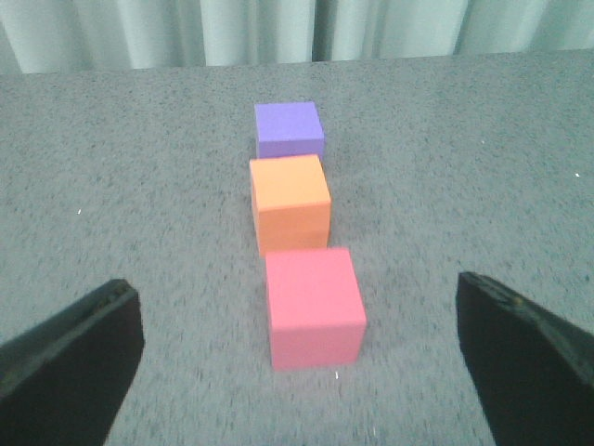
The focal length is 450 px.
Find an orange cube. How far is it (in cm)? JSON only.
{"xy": [291, 202], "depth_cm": 35.5}
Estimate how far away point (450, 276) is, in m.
0.390
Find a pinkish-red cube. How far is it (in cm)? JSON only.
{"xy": [316, 311], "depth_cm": 28.8}
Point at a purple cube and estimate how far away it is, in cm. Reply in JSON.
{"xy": [290, 130], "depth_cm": 42.7}
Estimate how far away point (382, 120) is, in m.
0.545
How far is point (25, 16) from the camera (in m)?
0.540
